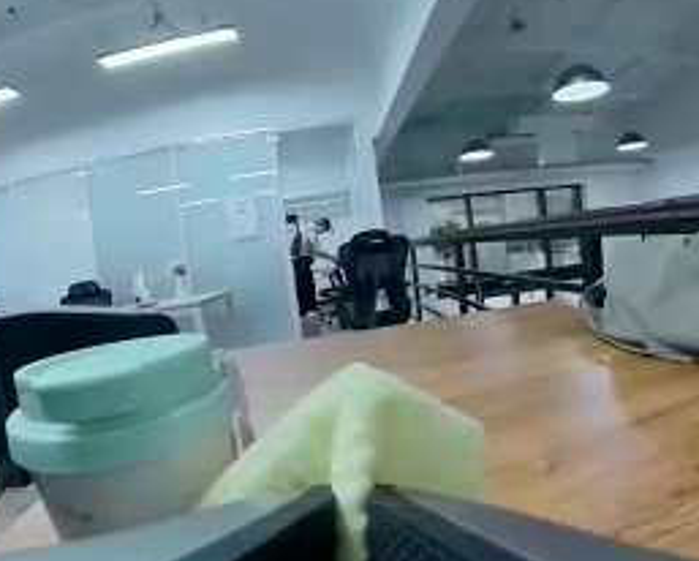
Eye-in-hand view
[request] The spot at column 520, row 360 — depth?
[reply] 0.64 m
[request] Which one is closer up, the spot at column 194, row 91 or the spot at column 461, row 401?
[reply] The spot at column 461, row 401
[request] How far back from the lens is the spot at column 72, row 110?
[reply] 4.01 m
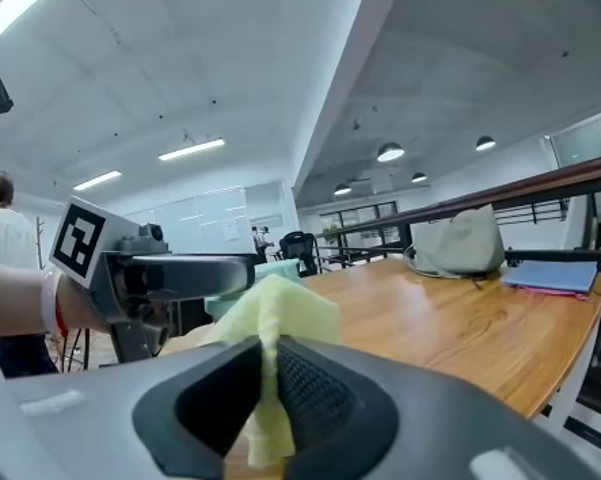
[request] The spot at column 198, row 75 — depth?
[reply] 2.34 m
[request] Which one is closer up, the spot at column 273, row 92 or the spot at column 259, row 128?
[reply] The spot at column 273, row 92
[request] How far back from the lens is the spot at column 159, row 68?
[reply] 1.95 m
